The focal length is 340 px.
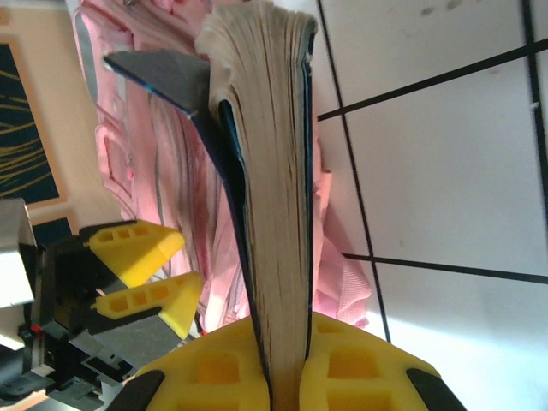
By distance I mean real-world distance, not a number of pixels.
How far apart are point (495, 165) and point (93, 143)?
76.2cm

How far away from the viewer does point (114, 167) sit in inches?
19.36

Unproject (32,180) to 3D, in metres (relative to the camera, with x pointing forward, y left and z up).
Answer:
(0.668, 0.482, 0.058)

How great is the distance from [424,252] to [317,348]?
14.9 cm

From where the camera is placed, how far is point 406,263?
0.687ft

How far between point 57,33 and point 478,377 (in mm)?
875

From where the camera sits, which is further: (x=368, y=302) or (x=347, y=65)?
(x=368, y=302)

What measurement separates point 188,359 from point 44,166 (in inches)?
30.10

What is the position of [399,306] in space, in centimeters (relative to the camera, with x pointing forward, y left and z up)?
(22.3, -8.3, -6.5)

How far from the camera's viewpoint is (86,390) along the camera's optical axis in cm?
19.7

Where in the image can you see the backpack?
(163, 171)

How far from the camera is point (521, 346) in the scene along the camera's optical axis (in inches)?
6.63

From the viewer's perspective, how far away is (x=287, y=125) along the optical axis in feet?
0.175

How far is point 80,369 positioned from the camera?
19.2 centimetres

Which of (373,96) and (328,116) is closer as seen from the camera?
(373,96)

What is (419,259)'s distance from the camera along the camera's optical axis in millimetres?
200

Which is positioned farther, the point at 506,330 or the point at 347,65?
the point at 347,65

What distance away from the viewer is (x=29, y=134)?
66.4 centimetres
